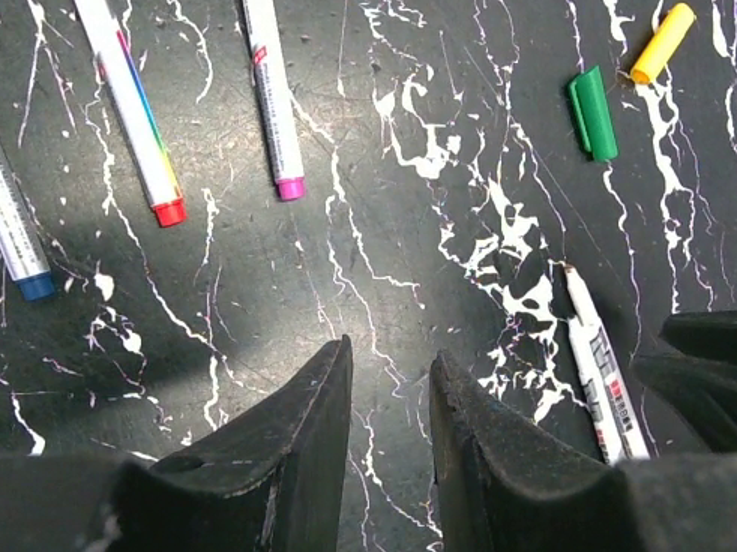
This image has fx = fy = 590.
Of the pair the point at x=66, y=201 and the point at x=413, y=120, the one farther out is the point at x=413, y=120.
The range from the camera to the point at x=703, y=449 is 321mm.
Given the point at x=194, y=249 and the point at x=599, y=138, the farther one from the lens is the point at x=599, y=138.
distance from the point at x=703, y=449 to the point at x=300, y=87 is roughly 290mm
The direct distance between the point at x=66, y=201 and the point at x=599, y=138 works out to 219mm.
